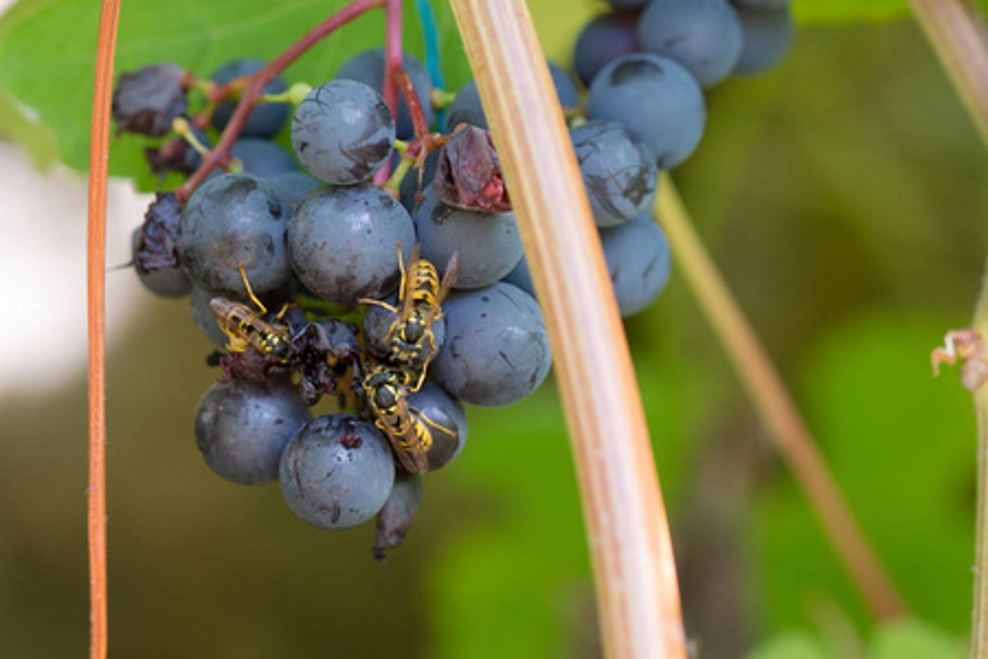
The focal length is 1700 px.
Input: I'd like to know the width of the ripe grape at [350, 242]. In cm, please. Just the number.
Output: 1.3
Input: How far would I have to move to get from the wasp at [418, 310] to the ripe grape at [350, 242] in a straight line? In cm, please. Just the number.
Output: 1.0
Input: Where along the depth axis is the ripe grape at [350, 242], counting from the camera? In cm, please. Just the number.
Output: 17.2
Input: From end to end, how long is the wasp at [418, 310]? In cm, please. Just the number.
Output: 1.5
